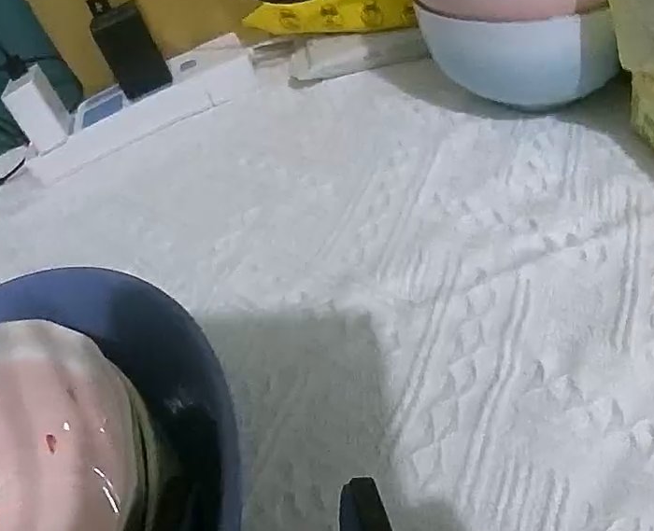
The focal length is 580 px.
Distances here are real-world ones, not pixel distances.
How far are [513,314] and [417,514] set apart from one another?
0.275ft

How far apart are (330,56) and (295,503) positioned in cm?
29.3

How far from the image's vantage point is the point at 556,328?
0.198m

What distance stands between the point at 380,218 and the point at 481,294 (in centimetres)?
6.8

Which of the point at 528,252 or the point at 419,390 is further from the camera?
the point at 528,252

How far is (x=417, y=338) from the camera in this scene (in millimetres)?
214

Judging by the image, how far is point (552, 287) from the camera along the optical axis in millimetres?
211

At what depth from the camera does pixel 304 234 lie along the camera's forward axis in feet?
0.898

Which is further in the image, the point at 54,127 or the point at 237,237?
the point at 54,127

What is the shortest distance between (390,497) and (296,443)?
0.133ft

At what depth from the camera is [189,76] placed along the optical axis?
39.7 centimetres

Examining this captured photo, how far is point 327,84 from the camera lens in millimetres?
379

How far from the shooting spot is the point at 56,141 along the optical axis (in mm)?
386

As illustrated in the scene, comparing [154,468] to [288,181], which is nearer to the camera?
[154,468]

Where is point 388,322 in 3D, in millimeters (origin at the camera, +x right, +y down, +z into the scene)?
(24, 22, 223)

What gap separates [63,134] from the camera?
385 mm

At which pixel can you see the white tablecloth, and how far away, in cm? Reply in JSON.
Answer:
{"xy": [605, 386], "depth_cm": 17.6}

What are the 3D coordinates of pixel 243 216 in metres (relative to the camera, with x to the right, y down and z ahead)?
(-0.043, -0.026, 0.299)
